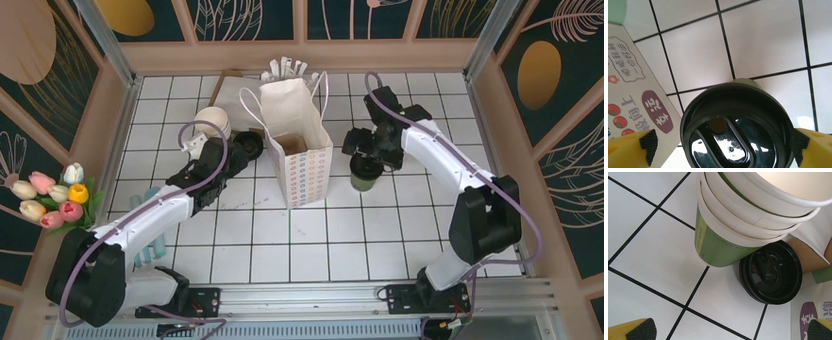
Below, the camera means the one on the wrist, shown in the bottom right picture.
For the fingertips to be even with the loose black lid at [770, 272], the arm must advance 13.0 centimetres.
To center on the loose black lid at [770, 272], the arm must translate right.
